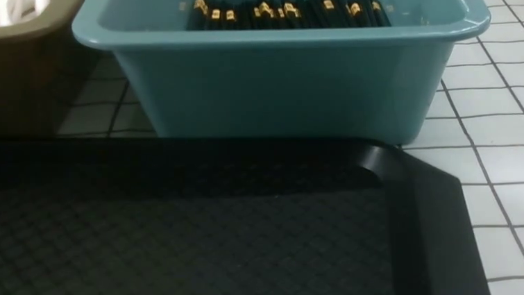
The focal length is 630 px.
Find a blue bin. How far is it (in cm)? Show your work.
Location: (271, 84)
Edges: (84, 45), (453, 45)
Apparent size = 453 - 84 = 369 px
Real size ~ 19.7 cm
Depth = focal length * real size / apparent size = 630 * 19.7 / 369 = 33.6 cm
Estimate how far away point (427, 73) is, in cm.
36.5
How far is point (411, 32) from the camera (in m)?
0.34
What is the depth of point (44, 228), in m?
0.34
